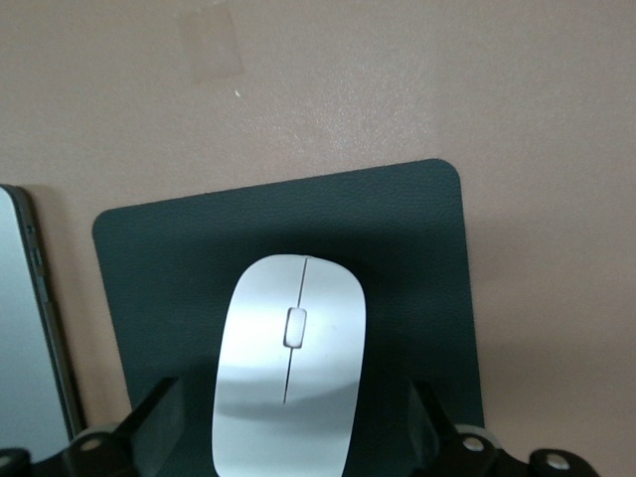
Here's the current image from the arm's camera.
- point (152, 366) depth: 17.7 cm.
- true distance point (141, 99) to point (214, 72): 3.3 cm.
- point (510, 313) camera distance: 16.7 cm.
